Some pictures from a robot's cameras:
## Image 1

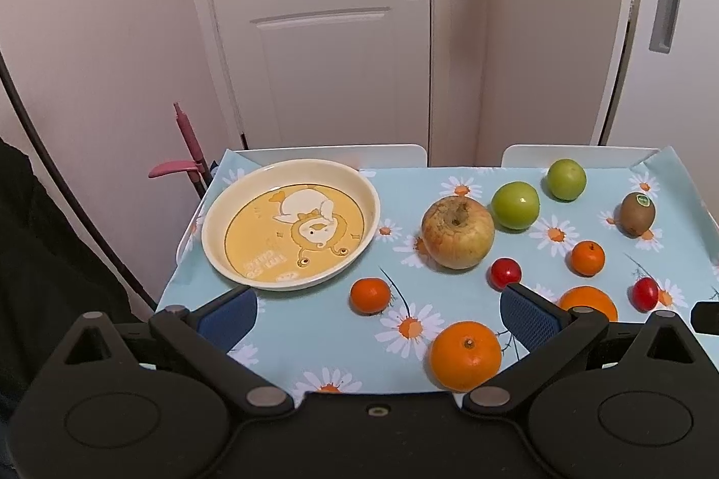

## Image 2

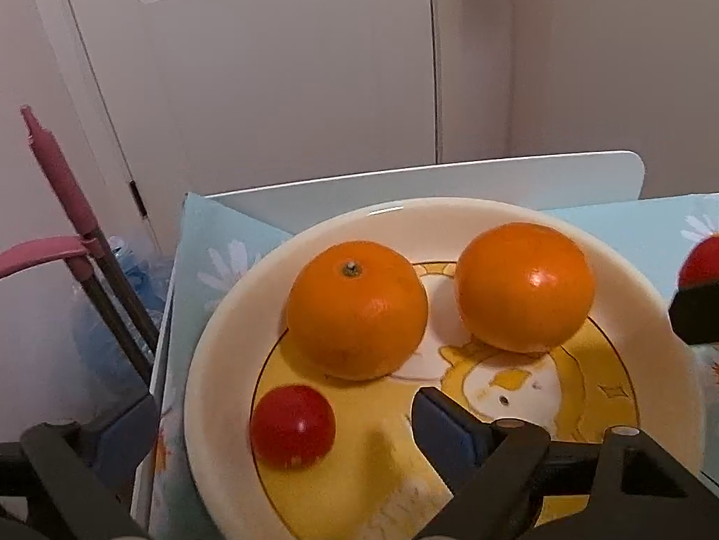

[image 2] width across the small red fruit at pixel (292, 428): 1.2 inches
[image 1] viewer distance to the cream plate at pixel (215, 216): 16.5 inches
